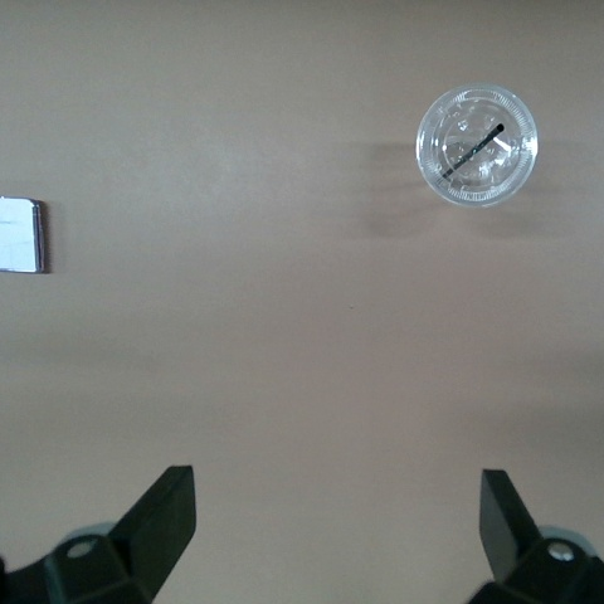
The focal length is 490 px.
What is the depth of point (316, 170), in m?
0.55
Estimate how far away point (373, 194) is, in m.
0.55
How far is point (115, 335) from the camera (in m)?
0.60
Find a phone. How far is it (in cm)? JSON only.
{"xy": [9, 234], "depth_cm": 57.0}
